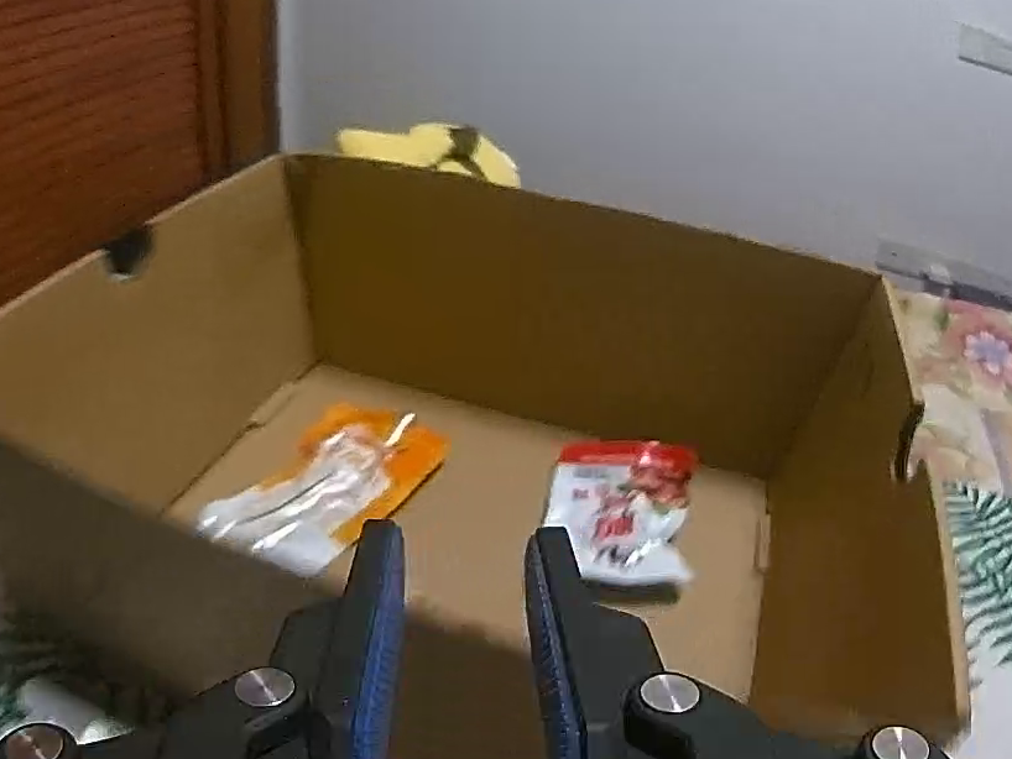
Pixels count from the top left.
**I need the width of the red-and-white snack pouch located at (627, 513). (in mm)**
That'd be about 64 mm.

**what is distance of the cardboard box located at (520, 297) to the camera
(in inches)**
Looks like 14.6 in.

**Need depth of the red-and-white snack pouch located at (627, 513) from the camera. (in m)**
I'd estimate 0.326 m.

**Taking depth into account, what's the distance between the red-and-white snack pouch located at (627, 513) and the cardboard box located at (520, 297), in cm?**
Roughly 11.7 cm.

